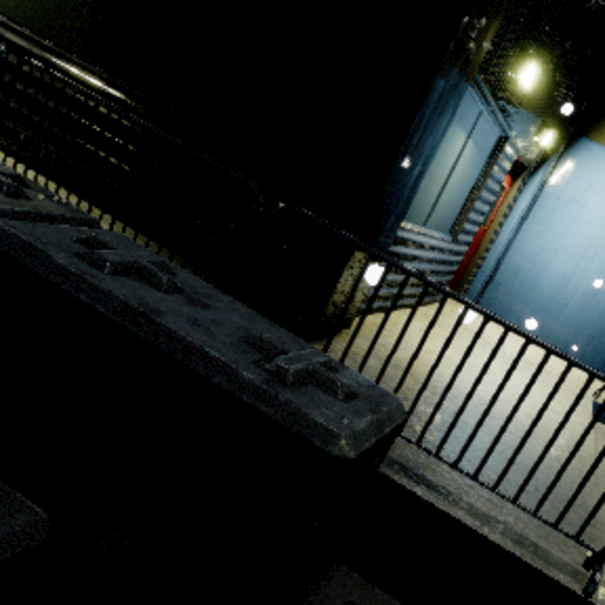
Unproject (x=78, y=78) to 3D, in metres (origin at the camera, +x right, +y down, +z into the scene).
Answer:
(-1.82, -1.81, 6.29)

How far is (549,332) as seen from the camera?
1252cm

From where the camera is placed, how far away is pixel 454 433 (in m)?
4.69

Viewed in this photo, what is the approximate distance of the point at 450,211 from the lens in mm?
8769

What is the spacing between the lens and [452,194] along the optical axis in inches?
332

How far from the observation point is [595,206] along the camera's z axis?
12170 millimetres

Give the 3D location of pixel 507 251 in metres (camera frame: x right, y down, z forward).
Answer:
(3.99, -0.94, 12.82)

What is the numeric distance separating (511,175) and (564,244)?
2212mm

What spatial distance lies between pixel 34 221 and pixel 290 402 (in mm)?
1747

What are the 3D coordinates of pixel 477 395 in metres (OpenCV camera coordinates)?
(1.66, 0.88, 6.08)

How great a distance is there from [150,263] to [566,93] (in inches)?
378

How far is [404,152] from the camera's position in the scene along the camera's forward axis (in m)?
5.10

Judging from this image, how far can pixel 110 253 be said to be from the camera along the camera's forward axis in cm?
333

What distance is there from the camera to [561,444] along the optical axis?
19.0 ft

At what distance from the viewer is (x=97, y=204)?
20.6 ft
